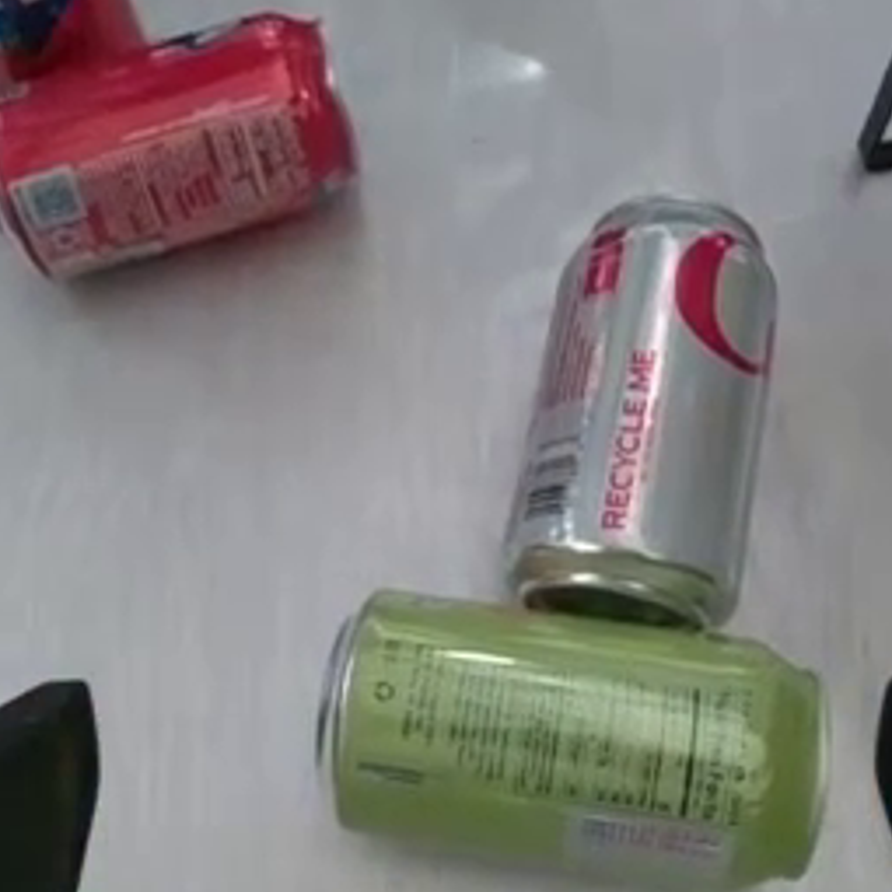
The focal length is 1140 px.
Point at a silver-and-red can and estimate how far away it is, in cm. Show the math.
Pixel: (634, 505)
Endpoints: (541, 394), (759, 425)
Span in the image = sqrt((759 - 541)^2 + (425 - 394)^2) = 220 px
True span: about 6.0 cm
Depth = focal length * true span / span in the image = 1140 * 6.0 / 220 = 31.1 cm
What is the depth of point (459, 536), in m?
0.364
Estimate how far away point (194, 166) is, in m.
0.362
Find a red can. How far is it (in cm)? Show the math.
Pixel: (173, 145)
Endpoints: (138, 57), (191, 238)
Span in the image = sqrt((191 - 138)^2 + (238 - 57)^2) = 189 px
True span: about 5.8 cm
Depth = focal length * true span / span in the image = 1140 * 5.8 / 189 = 35.0 cm
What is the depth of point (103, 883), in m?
0.337
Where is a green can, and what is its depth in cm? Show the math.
Pixel: (540, 739)
Endpoints: (323, 710), (819, 778)
Span in the image = sqrt((819 - 323)^2 + (778 - 710)^2) = 501 px
True span: about 12.0 cm
Depth = focal length * true span / span in the image = 1140 * 12.0 / 501 = 27.3 cm
